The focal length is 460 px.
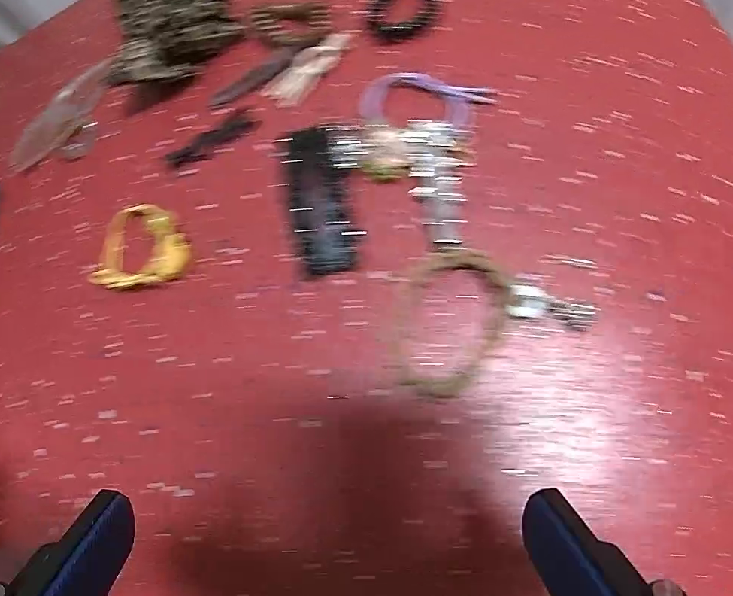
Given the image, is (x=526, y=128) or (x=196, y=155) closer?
(x=526, y=128)

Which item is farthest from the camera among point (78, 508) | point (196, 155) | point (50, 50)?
point (50, 50)

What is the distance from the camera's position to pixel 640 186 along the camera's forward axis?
186mm

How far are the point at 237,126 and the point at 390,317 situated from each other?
138 millimetres

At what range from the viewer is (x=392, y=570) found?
0.16 metres

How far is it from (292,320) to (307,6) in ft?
0.63

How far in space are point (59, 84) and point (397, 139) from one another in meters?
0.32

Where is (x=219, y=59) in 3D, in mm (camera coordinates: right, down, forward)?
(-90, -158, 262)

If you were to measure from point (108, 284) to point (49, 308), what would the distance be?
0.06 meters

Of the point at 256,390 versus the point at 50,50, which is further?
the point at 50,50

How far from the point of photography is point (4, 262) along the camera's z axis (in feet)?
0.84

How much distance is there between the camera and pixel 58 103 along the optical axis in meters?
0.25

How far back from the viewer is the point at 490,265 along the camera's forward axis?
7.08 inches

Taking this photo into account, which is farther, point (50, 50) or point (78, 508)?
point (50, 50)

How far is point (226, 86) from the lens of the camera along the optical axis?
9.90 inches

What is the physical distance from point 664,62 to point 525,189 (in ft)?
0.47

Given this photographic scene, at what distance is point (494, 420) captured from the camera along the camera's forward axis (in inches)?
6.66

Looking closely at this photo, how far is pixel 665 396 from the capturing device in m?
0.16

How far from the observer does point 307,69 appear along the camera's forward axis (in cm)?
23.5

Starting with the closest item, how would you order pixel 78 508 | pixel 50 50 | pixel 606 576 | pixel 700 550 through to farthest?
pixel 606 576 < pixel 700 550 < pixel 78 508 < pixel 50 50

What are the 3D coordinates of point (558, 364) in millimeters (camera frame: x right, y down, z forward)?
(76, 24, 171)

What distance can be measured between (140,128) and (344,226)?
16.4cm

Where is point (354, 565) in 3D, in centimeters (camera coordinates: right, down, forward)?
(-0.3, 10.5, 16.1)
